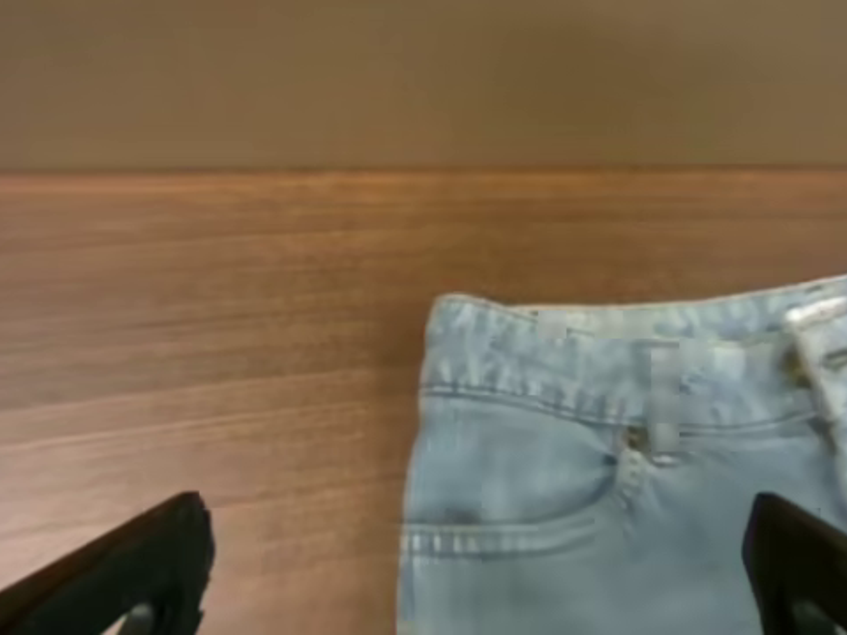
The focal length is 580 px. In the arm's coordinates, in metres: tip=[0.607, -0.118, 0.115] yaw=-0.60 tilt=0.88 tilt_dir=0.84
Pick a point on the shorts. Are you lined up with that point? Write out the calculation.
Shorts: pixel (840, 394)
Where the gripper would land if it went straight down: (426, 546)
Offset right in the image ≈ 0.187 m
Offset up in the image ≈ 0.066 m
Image right, in the arm's axes = (cos(yaw), sin(yaw)) = (cos(-0.60), sin(-0.60)) = (0.825, -0.565)
Image up, in the arm's axes = (-sin(yaw), cos(yaw)) = (0.565, 0.825)
Move = offset right × image right + offset up × image up = 0.187 × (0.825, -0.565) + 0.066 × (0.565, 0.825) = (0.192, -0.051) m
New position = tip + move = (0.607, -0.118) + (0.192, -0.051) = (0.799, -0.169) m
Length of the move = √(0.192² + (-0.051)²) = 0.199 m
Lined up (within 0.02 m)? 0.199 ≥ 0.02, so no
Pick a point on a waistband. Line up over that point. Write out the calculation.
Waistband: pixel (606, 364)
Where the gripper would land if it went straight down: (426, 546)
Offset right in the image ≈ 0.074 m
Offset up in the image ≈ 0.074 m
Image right, in the arm's axes = (cos(yaw), sin(yaw)) = (cos(-0.60), sin(-0.60)) = (0.825, -0.565)
Image up, in the arm's axes = (-sin(yaw), cos(yaw)) = (0.565, 0.825)
Move = offset right × image right + offset up × image up = 0.074 × (0.825, -0.565) + 0.074 × (0.565, 0.825) = (0.103, 0.019) m
New position = tip + move = (0.607, -0.118) + (0.103, 0.019) = (0.710, -0.099) m
Length of the move = √(0.103² + 0.019²) = 0.105 m
Already lined up (within 0.02 m)? 0.105 ≥ 0.02, so no
